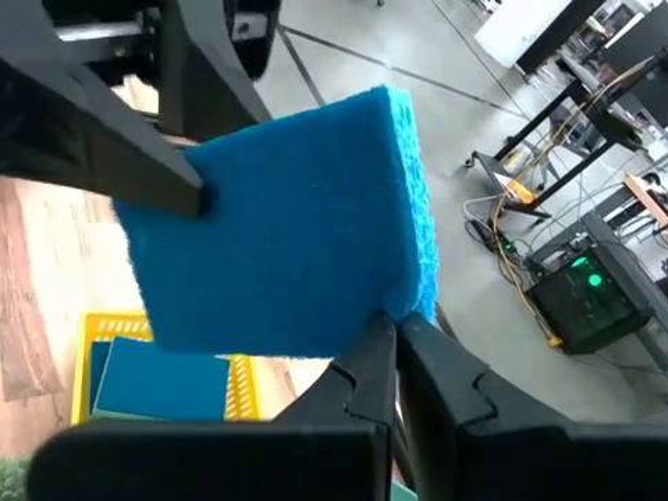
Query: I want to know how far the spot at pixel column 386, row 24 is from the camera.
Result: Approx. 4.61 m.
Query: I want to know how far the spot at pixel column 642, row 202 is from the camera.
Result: Approx. 2.53 m.
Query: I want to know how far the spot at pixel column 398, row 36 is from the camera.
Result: Approx. 4.59 m.
